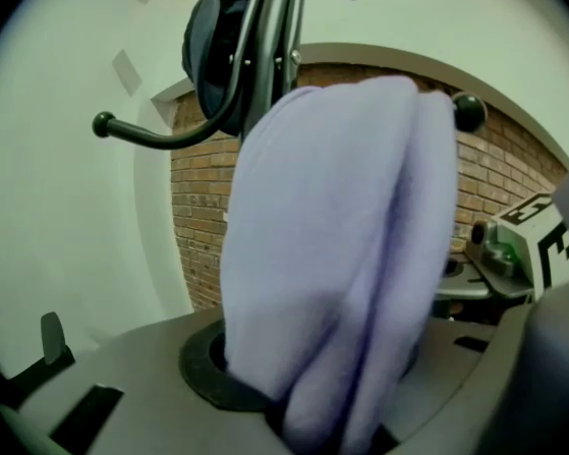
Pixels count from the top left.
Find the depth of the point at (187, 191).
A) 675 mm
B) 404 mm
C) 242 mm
A) 675 mm
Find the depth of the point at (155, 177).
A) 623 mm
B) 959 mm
A) 623 mm
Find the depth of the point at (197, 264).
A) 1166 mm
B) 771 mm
B) 771 mm
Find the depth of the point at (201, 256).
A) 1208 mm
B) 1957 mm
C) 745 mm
C) 745 mm
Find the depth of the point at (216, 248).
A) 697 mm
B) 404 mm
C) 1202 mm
A) 697 mm
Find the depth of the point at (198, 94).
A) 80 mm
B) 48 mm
A) 80 mm
